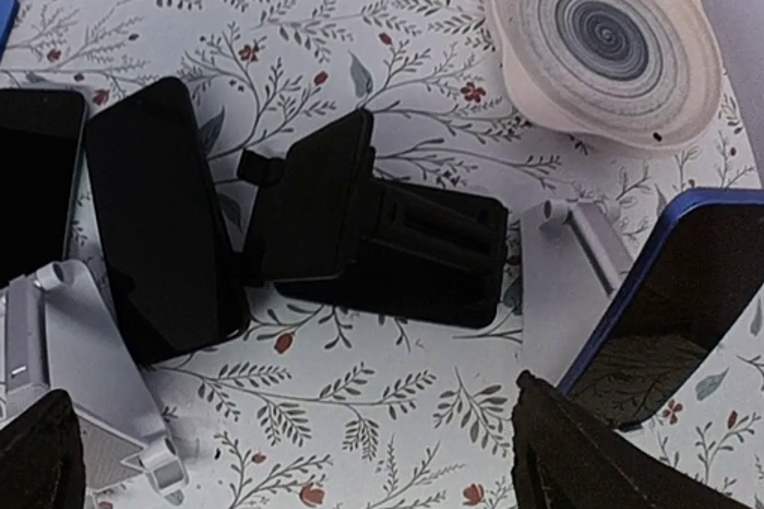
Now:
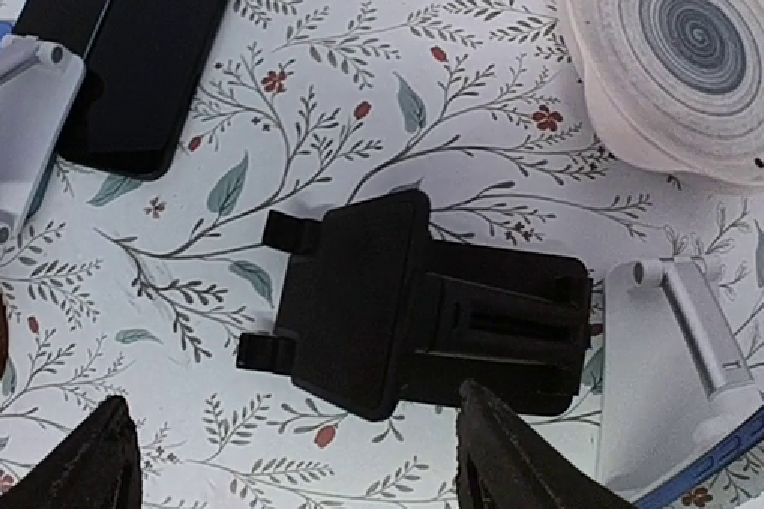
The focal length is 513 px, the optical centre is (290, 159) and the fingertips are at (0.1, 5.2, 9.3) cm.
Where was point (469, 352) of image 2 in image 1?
[405, 245]
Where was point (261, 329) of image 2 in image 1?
[234, 249]
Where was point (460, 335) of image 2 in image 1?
[396, 228]
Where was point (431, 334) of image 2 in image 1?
[374, 224]
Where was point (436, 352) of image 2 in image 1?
[377, 239]
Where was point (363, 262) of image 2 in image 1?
[324, 166]
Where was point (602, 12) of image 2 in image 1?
[523, 13]
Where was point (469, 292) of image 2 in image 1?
[404, 198]
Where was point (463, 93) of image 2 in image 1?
[403, 70]
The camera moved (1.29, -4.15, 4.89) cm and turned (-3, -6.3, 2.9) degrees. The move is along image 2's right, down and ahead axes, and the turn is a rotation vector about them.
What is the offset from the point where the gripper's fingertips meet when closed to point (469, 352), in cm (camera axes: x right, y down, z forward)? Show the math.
Same point in image 1: (405, 245)
Lens distortion: too large to triangulate
Depth by eye ≈ 15.2 cm
Right of the camera ≈ 5.8 cm
Down from the camera ≈ 6.3 cm
From the fingertips = (right, down, depth) − fingertips = (5.8, 6.3, 15.2) − (0.1, 5.2, 9.3) = (5.7, 1.1, 5.9) cm
Between the fingers? no
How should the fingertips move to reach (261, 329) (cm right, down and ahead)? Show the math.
Same point in image 1: (234, 249)
Lens distortion: small
Corrected for the turn = (234, 249) rotated by (3, 6.3, -2.9) degrees = (295, 222)
Parallax in y = 222 − 329 = -107 px
Pixels from centre = 222 − 159 = 63 px
Depth = (focal length × move down − pixels from centre × move ahead) ÷ parallax = (513 × (-4.15) − 63 × 4.89) ÷ (-107) = (-2128.95 − 308.07) ÷ (-107) = -2437.02 ÷ (-107) = 22.8 cm
Right of the camera ≈ -1.3 cm
Down from the camera ≈ 7.9 cm
From the fingertips = (right, down, depth) − fingertips = (-1.3, 7.9, 22.8) − (0.1, 5.2, 9.3) = (-1.4, 2.7, 13.5) cm
Between the fingers? no
